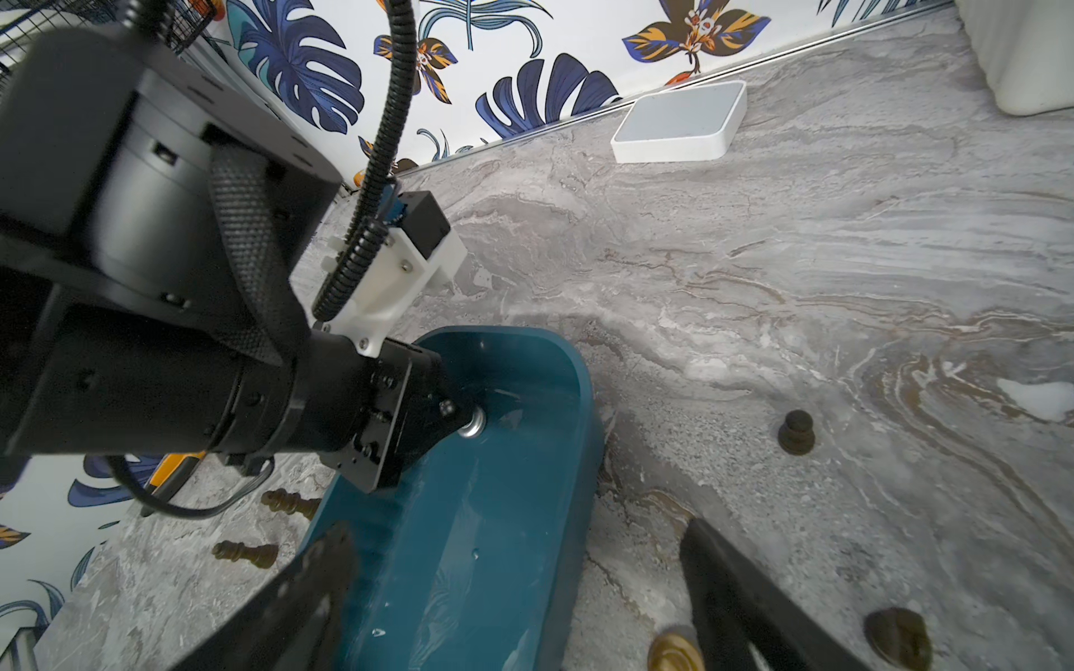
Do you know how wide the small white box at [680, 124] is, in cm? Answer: Maybe 10.7cm.
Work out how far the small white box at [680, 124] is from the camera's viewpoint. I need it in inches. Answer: I'd say 13.4in.
